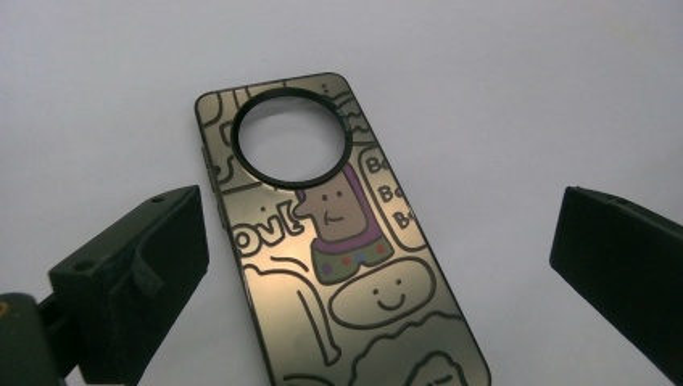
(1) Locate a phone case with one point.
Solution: (339, 266)
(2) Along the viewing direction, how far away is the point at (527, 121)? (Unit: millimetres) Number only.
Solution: 212
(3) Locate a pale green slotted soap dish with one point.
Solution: Pale green slotted soap dish not visible.
